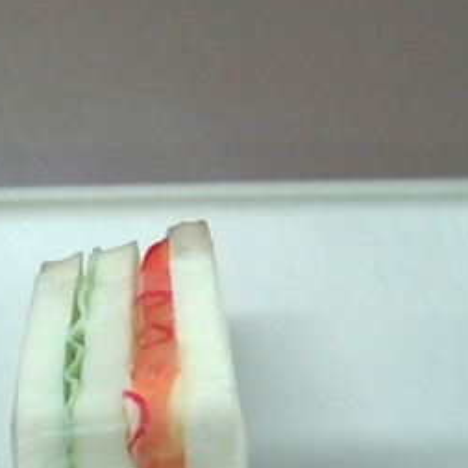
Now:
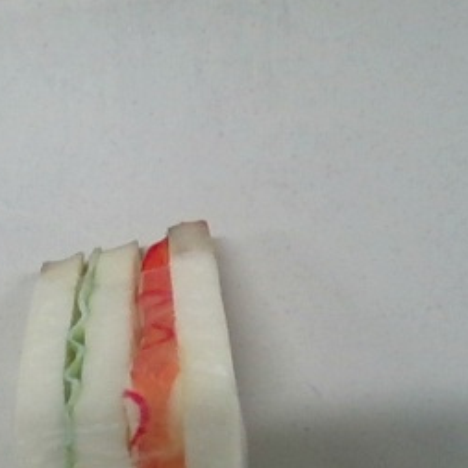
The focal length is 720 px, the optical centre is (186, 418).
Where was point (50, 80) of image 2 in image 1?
[285, 269]
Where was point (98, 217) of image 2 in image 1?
[306, 360]
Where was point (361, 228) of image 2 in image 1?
out of view
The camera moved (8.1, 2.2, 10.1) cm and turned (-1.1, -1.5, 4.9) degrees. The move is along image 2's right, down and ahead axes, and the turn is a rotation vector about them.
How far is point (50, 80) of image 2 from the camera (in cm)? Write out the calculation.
In image 1: (285, 269)
Lens distortion: small
With the camera's turn undone = (285, 269) rotated by (1.1, 1.5, -4.9) degrees = (291, 245)
Parallax in x = 291 - 50 = 241 px
Pixels from centre = 291 - 186 = 105 px
Depth = (focal length * move right - pixels from centre * move ahead) / parallax = (720 * 8.1 - 105 * 10.1) / 241 = (5832 - 1060.5) / 241 = 4771.5 / 241 = 19.8 cm
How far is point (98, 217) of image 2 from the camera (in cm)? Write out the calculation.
In image 1: (306, 360)
Lens distortion: small
With the camera's turn undone = (306, 360) rotated by (1.1, 1.5, -4.9) degrees = (320, 335)
Parallax in x = 320 - 98 = 222 px
Pixels from centre = 320 - 186 = 134 px
Depth = (focal length * move right - pixels from centre * move ahead) / parallax = (720 * 8.1 - 134 * 10.1) / 222 = (5832 - 1353.4) / 222 = 4478.6 / 222 = 20.2 cm
